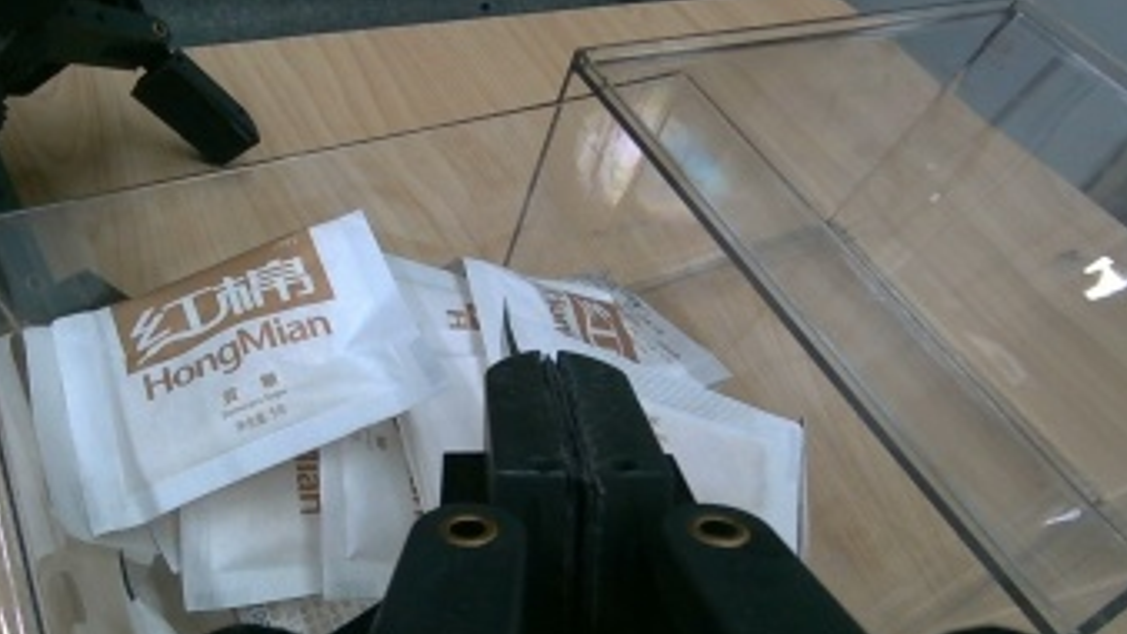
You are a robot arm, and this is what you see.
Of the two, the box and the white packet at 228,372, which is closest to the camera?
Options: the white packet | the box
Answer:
the white packet
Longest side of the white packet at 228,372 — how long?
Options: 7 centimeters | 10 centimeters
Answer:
7 centimeters
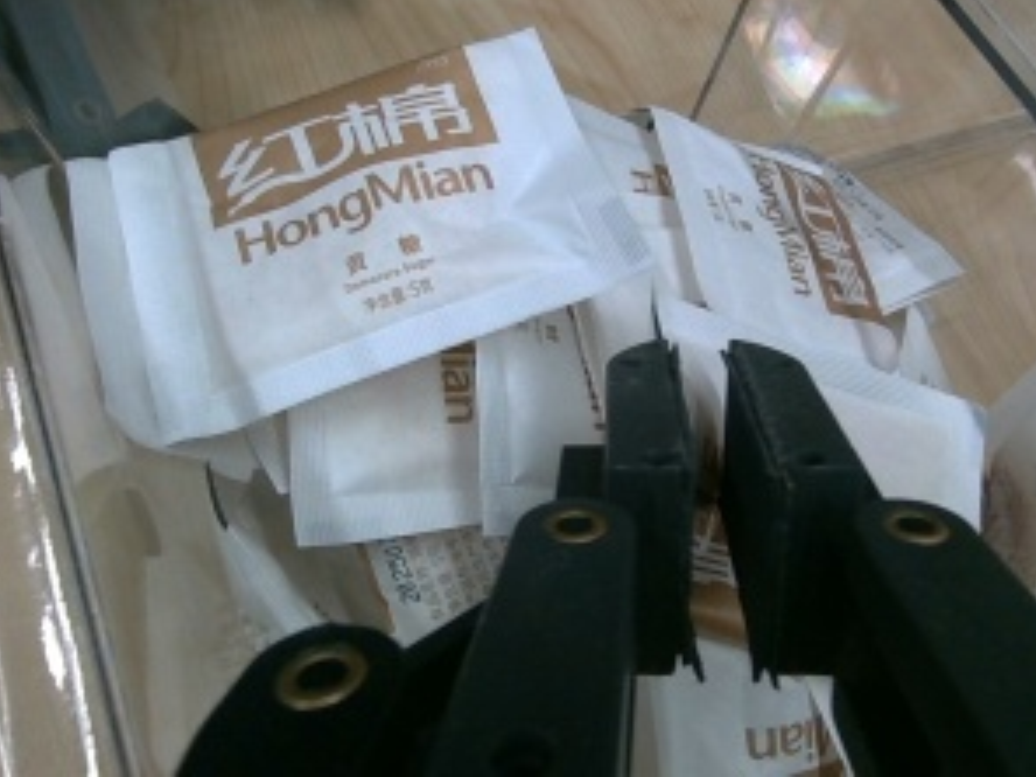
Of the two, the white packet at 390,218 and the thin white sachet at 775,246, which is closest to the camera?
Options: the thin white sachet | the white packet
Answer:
the white packet
